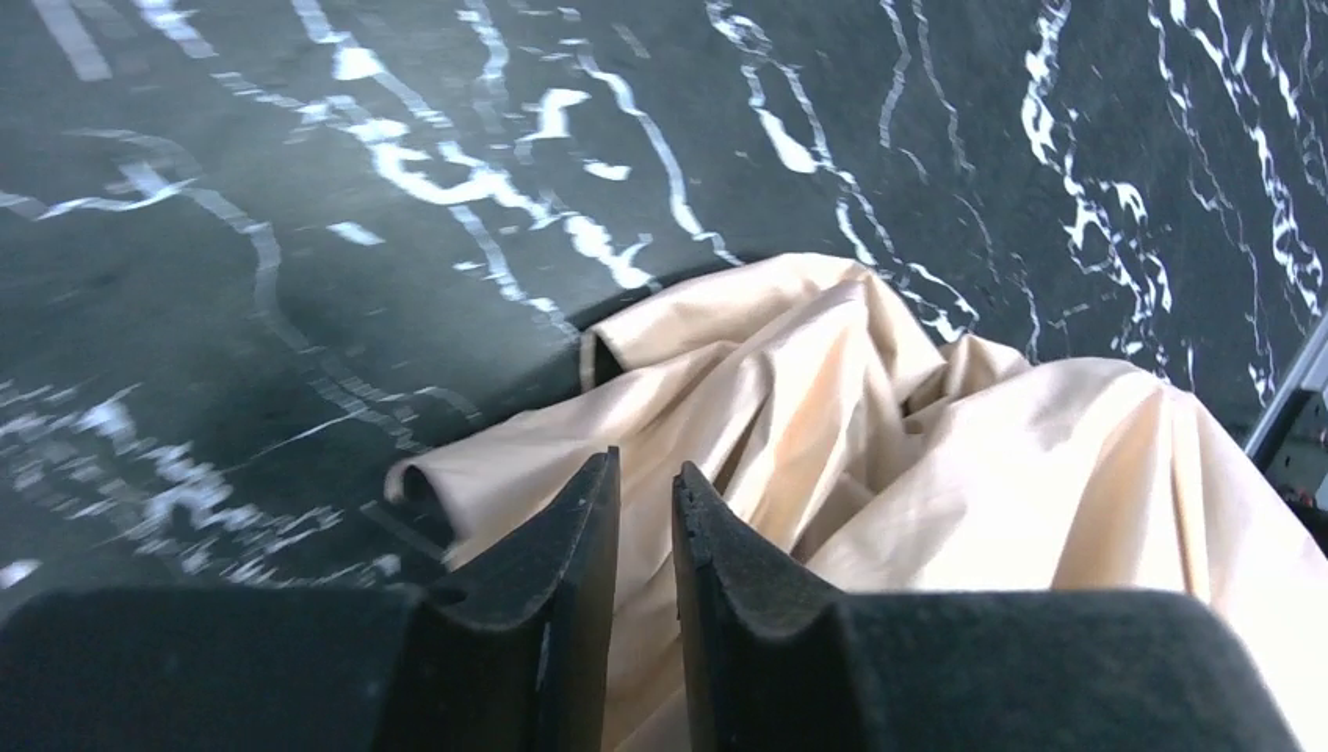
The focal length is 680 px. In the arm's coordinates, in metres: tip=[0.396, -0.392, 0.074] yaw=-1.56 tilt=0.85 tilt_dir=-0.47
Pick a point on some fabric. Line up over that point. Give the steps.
Fabric: at (827, 390)
Going straight down, the gripper lands at: (591, 437)
Gap right in the image ≈ 0.059 m
Gap up in the image ≈ 0.010 m
Image right, in the arm's axes = (cos(yaw), sin(yaw)) = (cos(-1.56), sin(-1.56)) = (0.011, -1.000)
Image up, in the arm's axes = (-sin(yaw), cos(yaw)) = (1.000, 0.011)
Move = gap right × image right + gap up × image up = 0.059 × (0.011, -1.000) + 0.010 × (1.000, 0.011) = (0.011, -0.059) m
New position = tip + move = (0.396, -0.392) + (0.011, -0.059) = (0.407, -0.451) m
Distance to move = √(0.011² + (-0.059)²) = 0.060 m
Lined up before the move (within 0.02 m)? 0.060 ≥ 0.02, so no
